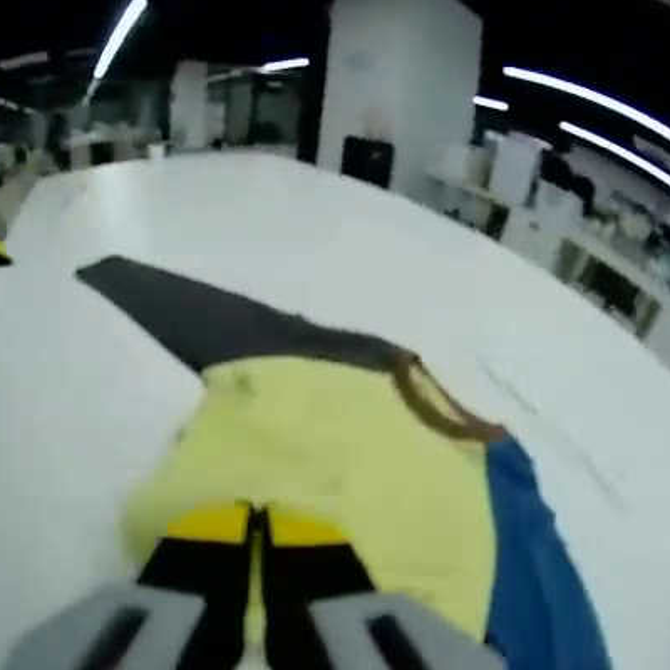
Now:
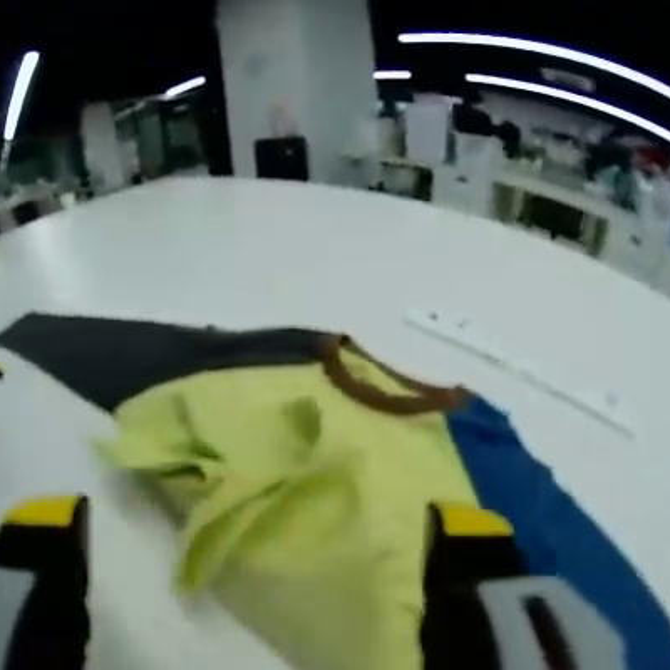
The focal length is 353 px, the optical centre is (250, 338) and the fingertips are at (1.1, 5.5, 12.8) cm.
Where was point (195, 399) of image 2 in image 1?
[279, 378]
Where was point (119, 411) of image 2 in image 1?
[208, 373]
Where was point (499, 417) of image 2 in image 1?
[527, 461]
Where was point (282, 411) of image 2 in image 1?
[350, 407]
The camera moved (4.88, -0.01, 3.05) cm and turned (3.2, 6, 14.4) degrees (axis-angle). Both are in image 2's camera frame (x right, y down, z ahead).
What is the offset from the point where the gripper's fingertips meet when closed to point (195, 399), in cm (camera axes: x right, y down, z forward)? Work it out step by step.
In image 1: (279, 378)
Lens distortion: small
With the camera's turn undone = (279, 378) rotated by (-3.2, -6, -14.4) degrees = (254, 394)
Disparity in x = 254 - 195 = 59 px
Pixels from centre = 254 - 250 = 4 px
Depth = (focal length * move right - pixels from centre * move ahead) / disparity = (353 * 4.88 - 4 * 3.05) / 59 = (1722.64 - 12.2) / 59 = 1710.44 / 59 = 29.0 cm
Right of the camera = (x - centre x) * depth / focal length = (195 - 250) * 29.0 / 353 = -4.5 cm
Down from the camera = (y - centre y) * depth / focal length = (399 - 338) * 29.0 / 353 = 5.0 cm
Offset = (right, down, depth) - fingertips = (-4.5, 5.0, 29.0) - (1.1, 5.5, 12.8) = (-5.6, -0.5, 16.2) cm
Is that point where the fingertips would close? no
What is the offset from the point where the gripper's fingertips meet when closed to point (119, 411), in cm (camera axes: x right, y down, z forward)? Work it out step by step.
In image 1: (208, 373)
Lens distortion: too large to triangulate
Depth by eye ~ 28.1 cm
Right of the camera ~ -11.1 cm
Down from the camera ~ 6.2 cm
Offset = (right, down, depth) - fingertips = (-11.1, 6.2, 28.1) - (1.1, 5.5, 12.8) = (-12.2, 0.7, 15.3) cm
Is that point where the fingertips would close? no
